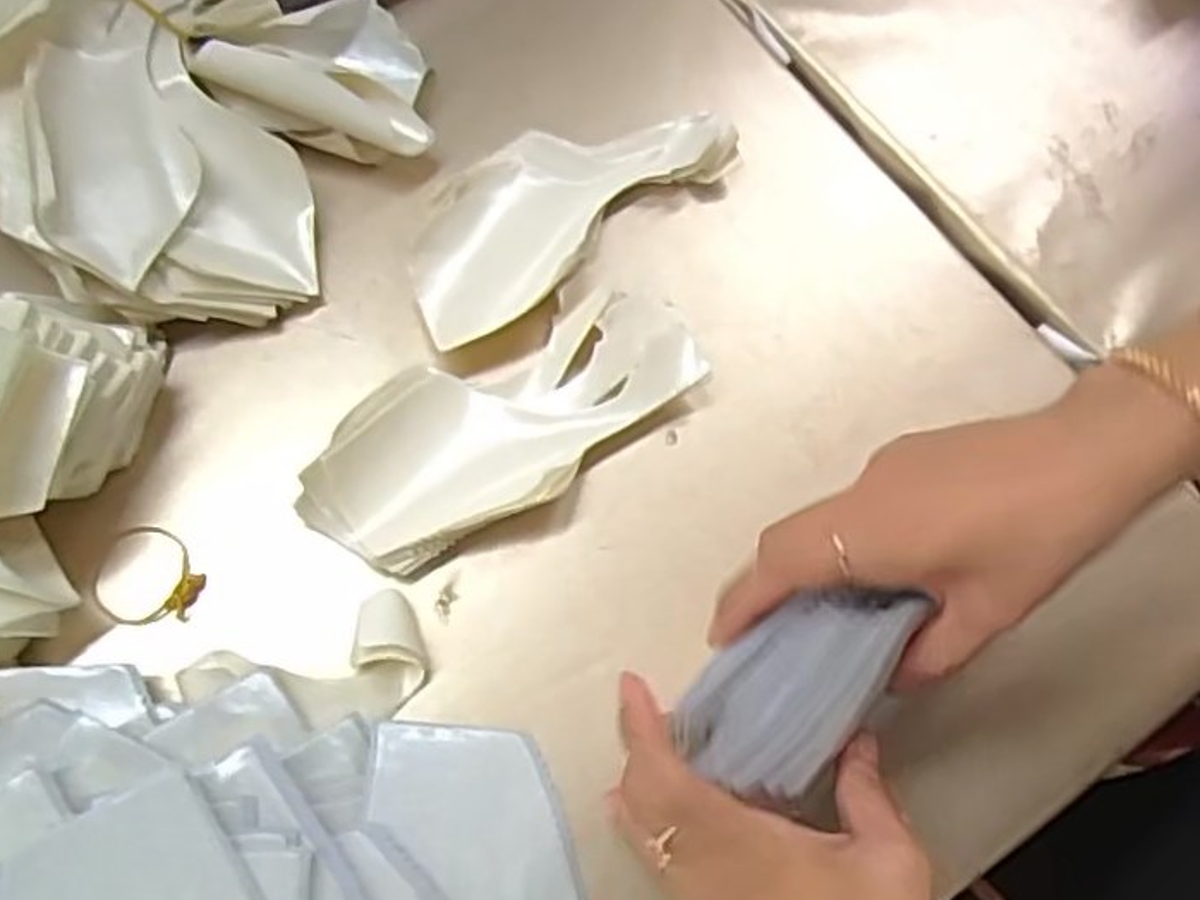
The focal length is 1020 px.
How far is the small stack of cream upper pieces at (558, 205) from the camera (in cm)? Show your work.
Edges: (423, 326), (720, 117)
Physical size: about 18.4 cm
Apparent size = sqrt((720 - 423)^2 + (326 - 117)^2) = 363 px
Depth = focal length * physical size / apparent size = 1020 * 18.4 / 363 = 51.7 cm
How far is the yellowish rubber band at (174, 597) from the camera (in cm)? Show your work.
Edges: (93, 580), (207, 580)
Physical size: about 5.1 cm
Apparent size = 207 - 93 = 114 px
Depth = focal length * physical size / apparent size = 1020 * 5.1 / 114 = 45.6 cm
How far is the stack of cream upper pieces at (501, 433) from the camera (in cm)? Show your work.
Edges: (309, 527), (686, 326)
Physical size: about 20.0 cm
Apparent size = sqrt((686 - 309)^2 + (527 - 326)^2) = 427 px
Depth = focal length * physical size / apparent size = 1020 * 20.0 / 427 = 47.8 cm
